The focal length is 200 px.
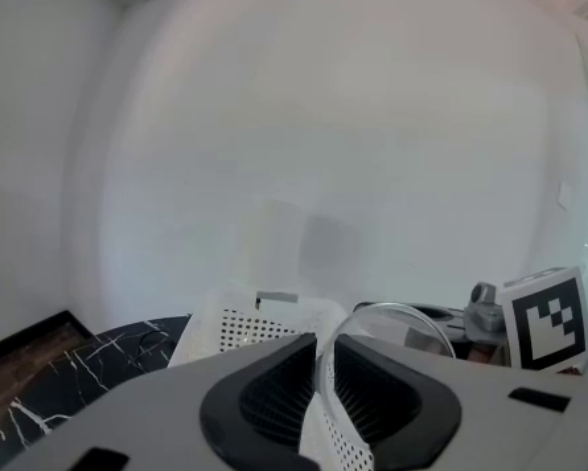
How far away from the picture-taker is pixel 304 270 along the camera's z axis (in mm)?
572

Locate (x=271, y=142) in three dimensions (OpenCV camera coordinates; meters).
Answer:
(-0.068, -0.261, 0.535)

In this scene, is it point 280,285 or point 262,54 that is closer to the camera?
point 280,285

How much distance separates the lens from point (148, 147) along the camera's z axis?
619mm

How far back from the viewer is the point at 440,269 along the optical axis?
49.2cm

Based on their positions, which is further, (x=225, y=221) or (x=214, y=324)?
(x=225, y=221)

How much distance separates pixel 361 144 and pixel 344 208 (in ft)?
0.592

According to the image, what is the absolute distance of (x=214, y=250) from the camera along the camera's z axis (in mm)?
617

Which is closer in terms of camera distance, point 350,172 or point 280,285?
point 280,285

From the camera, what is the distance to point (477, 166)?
422 mm

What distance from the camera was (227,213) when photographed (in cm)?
59.0

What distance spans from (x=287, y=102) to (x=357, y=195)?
332mm

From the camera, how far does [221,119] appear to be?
1.814ft

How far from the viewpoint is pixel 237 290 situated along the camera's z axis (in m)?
0.366

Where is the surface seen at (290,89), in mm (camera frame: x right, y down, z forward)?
(-22, -419, 501)

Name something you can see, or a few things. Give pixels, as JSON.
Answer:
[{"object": "clear cup", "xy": [401, 316]}]

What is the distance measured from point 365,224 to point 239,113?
1.609 ft

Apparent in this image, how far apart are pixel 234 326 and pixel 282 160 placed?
42.5 cm
